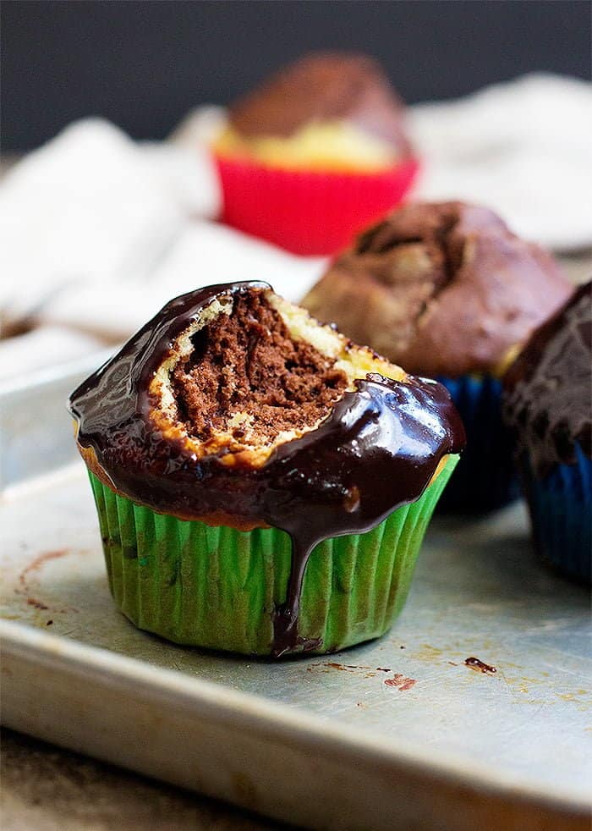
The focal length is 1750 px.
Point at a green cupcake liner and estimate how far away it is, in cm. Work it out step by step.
Pixel: (256, 575)
Edge pixels: (109, 573), (411, 578)
Apparent size = sqrt((411 - 109)^2 + (578 - 573)^2) = 302 px
True size: about 5.7 cm
Depth = focal length * true size / apparent size = 1750 * 5.7 / 302 = 33.0 cm
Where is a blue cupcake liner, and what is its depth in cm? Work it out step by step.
Pixel: (481, 449)
Edge pixels: (478, 376), (483, 512)
Apparent size = sqrt((483 - 478)^2 + (512 - 376)^2) = 136 px
True size: about 3.2 cm
Depth = focal length * true size / apparent size = 1750 * 3.2 / 136 = 41.2 cm
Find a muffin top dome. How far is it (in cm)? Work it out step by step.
Pixel: (440, 288)
Edge pixels: (313, 288), (569, 288)
Apparent size = 569 - 313 = 256 px
True size: about 5.9 cm
Depth = focal length * true size / apparent size = 1750 * 5.9 / 256 = 40.3 cm
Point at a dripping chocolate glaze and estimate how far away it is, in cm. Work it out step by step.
Pixel: (296, 471)
Edge pixels: (73, 414), (428, 481)
Apparent size = sqrt((428 - 73)^2 + (481 - 414)^2) = 361 px
True size: about 6.6 cm
Depth = focal length * true size / apparent size = 1750 * 6.6 / 361 = 32.0 cm
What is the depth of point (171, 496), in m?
0.316
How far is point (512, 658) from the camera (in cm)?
33.9
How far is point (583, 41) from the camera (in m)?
0.884
